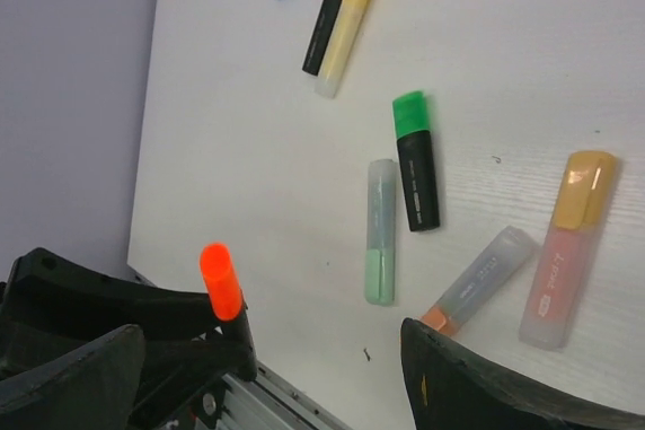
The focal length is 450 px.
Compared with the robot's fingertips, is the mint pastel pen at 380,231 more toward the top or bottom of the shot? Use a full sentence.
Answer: The mint pastel pen at 380,231 is nearer the top of the shot than the robot's fingertips.
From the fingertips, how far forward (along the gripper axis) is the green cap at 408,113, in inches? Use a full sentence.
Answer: For the fingertips to be even with the green cap at 408,113, the arm must advance 8.9 in.
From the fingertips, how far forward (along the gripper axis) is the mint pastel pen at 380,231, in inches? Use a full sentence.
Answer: For the fingertips to be even with the mint pastel pen at 380,231, the arm must advance 6.8 in.
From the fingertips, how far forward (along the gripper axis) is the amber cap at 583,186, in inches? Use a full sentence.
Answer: For the fingertips to be even with the amber cap at 583,186, the arm must advance 4.3 in.
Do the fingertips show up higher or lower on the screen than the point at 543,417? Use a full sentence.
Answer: In the photo, the fingertips appear higher than the point at 543,417.
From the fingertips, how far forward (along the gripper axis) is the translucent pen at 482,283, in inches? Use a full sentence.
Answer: For the fingertips to be even with the translucent pen at 482,283, the arm must advance 4.1 in.
